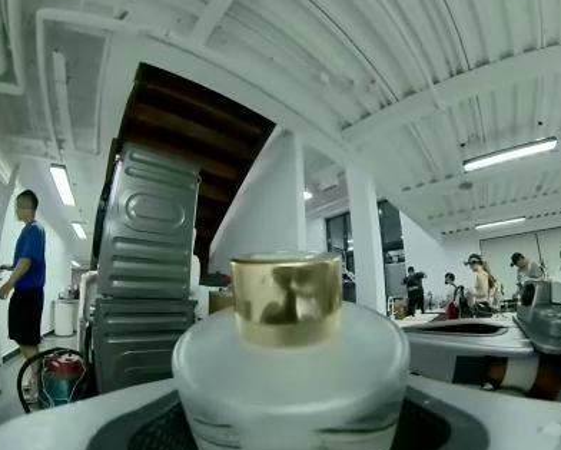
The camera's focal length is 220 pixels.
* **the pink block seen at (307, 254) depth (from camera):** no pink block visible
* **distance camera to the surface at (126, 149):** 40 inches
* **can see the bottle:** yes
